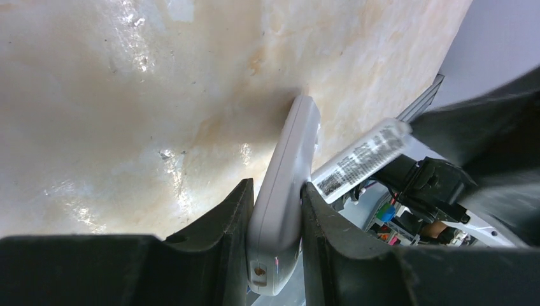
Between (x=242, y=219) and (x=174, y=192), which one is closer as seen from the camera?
(x=242, y=219)

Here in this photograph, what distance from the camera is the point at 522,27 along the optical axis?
0.494 metres

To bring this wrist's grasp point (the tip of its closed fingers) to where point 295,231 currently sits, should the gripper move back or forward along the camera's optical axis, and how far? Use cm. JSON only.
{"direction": "back", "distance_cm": 3.5}

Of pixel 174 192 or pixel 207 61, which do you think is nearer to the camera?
pixel 207 61

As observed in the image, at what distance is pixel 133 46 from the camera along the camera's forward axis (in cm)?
10.2

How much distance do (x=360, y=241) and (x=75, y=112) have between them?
105 millimetres

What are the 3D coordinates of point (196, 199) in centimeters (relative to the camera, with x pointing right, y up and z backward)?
(-5.1, -3.0, -17.9)

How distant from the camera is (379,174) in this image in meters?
0.458

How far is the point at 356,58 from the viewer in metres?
0.248

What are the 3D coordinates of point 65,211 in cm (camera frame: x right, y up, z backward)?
(-8.8, -2.5, -11.5)

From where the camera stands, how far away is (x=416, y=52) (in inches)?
14.85

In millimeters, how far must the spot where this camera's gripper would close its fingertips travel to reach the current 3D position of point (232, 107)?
53

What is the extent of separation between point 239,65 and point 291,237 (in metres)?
0.092

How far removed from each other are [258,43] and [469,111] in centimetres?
12.2

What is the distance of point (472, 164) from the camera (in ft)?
0.602

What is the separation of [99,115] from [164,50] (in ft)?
0.118

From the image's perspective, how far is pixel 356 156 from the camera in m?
0.156

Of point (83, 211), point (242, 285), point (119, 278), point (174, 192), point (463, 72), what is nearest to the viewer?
point (119, 278)

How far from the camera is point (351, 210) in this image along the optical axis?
1.930ft

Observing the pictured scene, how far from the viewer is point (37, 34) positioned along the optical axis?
0.264 ft

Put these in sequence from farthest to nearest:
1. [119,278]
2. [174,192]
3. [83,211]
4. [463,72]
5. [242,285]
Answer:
1. [463,72]
2. [174,192]
3. [83,211]
4. [242,285]
5. [119,278]

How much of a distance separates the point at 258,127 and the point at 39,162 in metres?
0.119

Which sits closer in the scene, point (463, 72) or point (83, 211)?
point (83, 211)

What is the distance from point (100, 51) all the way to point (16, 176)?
5.2cm

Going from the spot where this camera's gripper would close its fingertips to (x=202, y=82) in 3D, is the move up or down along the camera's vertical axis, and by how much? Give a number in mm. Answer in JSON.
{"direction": "up", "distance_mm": 54}

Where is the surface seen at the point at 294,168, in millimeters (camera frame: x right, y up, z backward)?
(10, -8, -135)

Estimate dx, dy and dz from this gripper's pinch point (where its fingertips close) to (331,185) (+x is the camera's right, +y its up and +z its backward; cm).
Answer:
(3.4, 0.0, -1.4)
